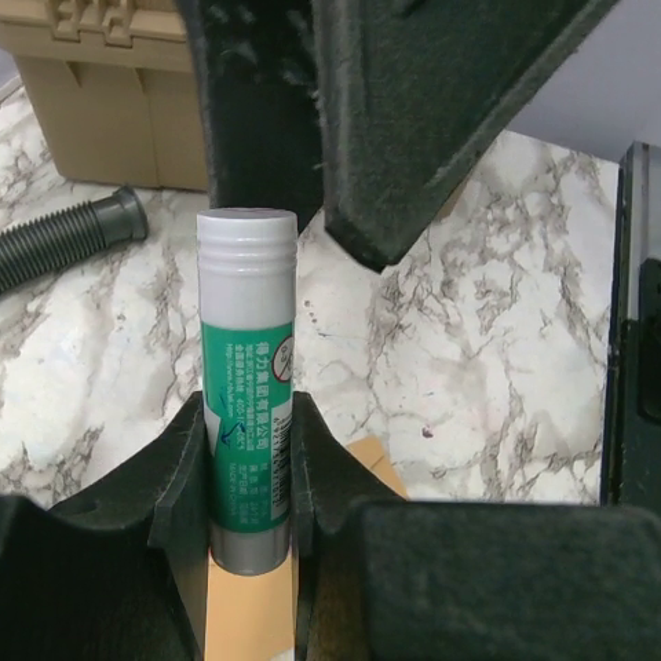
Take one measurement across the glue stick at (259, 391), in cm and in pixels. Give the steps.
Real span: about 1.8 cm
Endpoints: (204, 391), (291, 391)
Span in the image = 291 - 204 = 87 px
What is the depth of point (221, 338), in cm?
10.5
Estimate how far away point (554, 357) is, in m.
0.490
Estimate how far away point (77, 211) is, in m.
0.478
